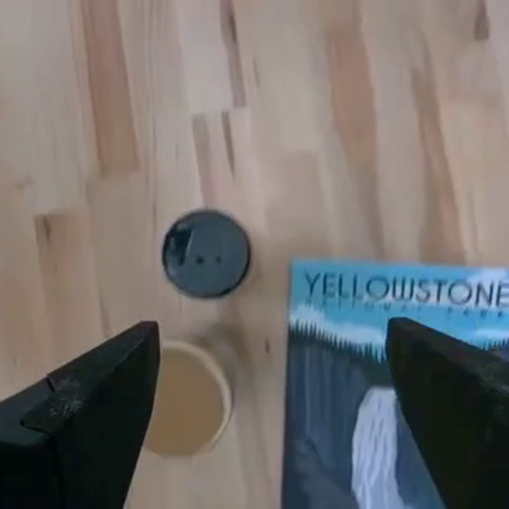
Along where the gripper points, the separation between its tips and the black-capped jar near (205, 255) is 11.4 cm.
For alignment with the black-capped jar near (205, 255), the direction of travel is left.
